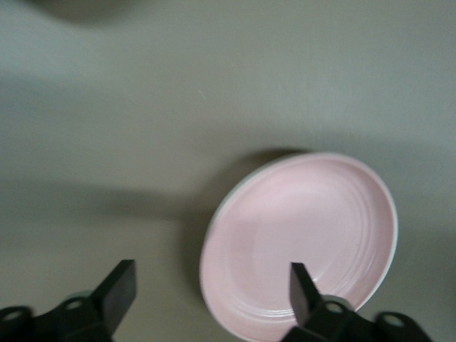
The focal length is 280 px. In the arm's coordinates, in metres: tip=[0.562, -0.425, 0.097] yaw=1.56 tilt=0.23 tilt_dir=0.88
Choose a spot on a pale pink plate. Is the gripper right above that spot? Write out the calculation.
Pale pink plate: at (318, 210)
Where the gripper would land: (200, 217)
Gap right in the picture ~ 0.110 m
Gap up in the picture ~ 0.003 m
Picture right, in the arm's axes = (cos(yaw), sin(yaw)) = (cos(1.56), sin(1.56)) = (0.011, 1.000)
Picture up, in the arm's axes = (-sin(yaw), cos(yaw)) = (-1.000, 0.011)
Move = gap right * picture right + gap up * picture up = 0.110 * (0.011, 1.000) + 0.003 * (-1.000, 0.011) = (-0.002, 0.110) m
Target = tip + move = (0.562, -0.425) + (-0.002, 0.110) = (0.560, -0.315) m
Distance to move = sqrt((-0.002)**2 + 0.110**2) = 0.110 m
Lined up (within 0.02 m)? 0.110 >= 0.02, so no
